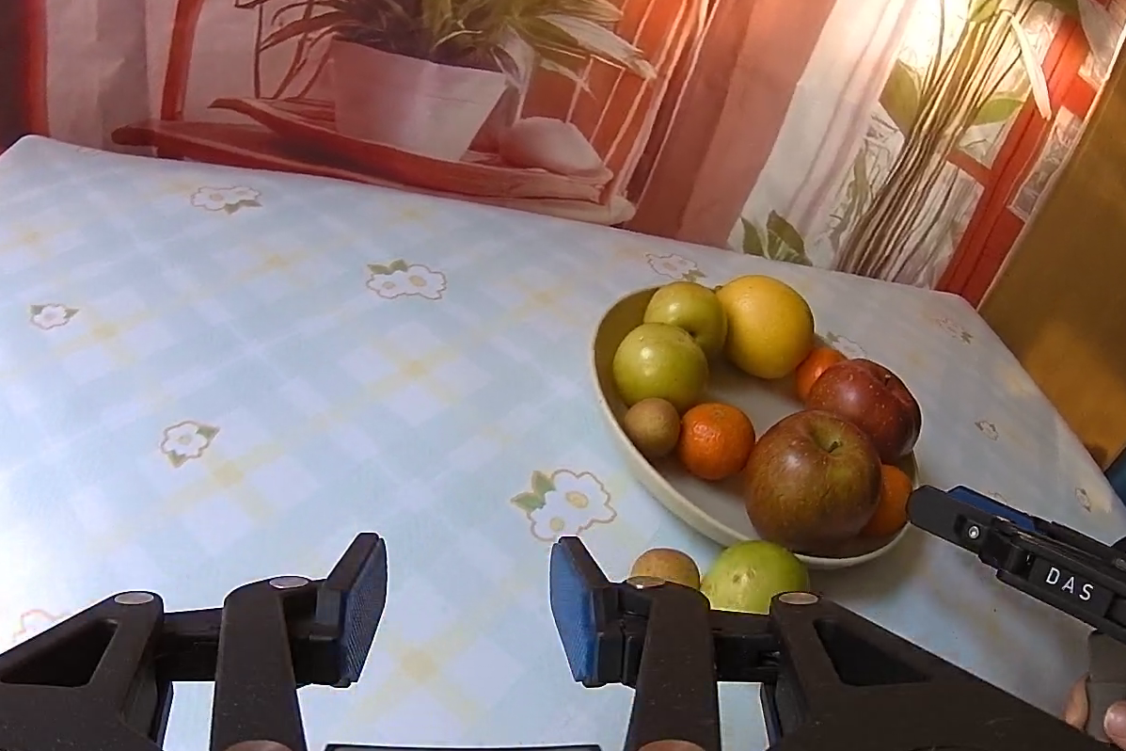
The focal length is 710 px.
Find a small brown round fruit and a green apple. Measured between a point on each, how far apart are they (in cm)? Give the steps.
Small brown round fruit: pixel (653, 424), depth ≈ 30.3 cm
Green apple: pixel (658, 361), depth ≈ 31.8 cm
Offset across the image ≈ 2.9 cm
Depth offset = 31.8 - 30.3 = 1.5 cm
Distance = √(offset across the image² + depth offset²) = √(2.9² + 1.5²) = 3.3 cm
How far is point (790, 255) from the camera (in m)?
0.659
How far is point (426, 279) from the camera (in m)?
0.392
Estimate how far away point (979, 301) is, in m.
0.690
